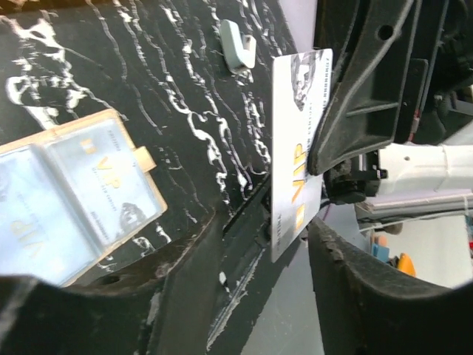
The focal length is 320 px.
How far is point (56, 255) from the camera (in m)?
0.217
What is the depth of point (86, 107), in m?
0.262
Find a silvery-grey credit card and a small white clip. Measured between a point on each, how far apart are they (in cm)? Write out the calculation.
Silvery-grey credit card: at (297, 149), depth ≈ 13.6 cm
Small white clip: at (237, 41), depth ≈ 43.0 cm
Gap in the image plane ≈ 18.3 cm
Depth gap = 43.0 − 13.6 = 29.4 cm
Distance = √(gap in the image plane² + depth gap²) = √(18.3² + 29.4²) = 34.6 cm
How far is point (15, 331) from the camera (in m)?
0.033
